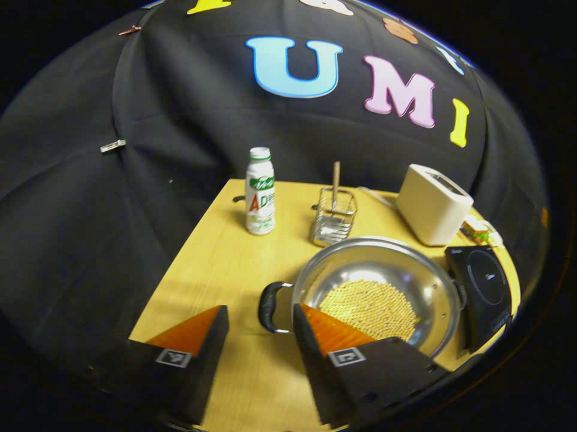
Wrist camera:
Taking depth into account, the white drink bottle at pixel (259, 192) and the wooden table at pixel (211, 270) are 17.6 cm apart.
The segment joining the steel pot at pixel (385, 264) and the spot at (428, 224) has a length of 21.7 cm.
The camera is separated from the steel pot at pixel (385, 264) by 30.0 cm.
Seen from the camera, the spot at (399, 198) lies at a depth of 54.7 cm.
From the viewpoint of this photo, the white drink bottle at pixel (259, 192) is 33.9 cm away.
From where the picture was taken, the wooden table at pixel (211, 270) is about 29.8 cm away.
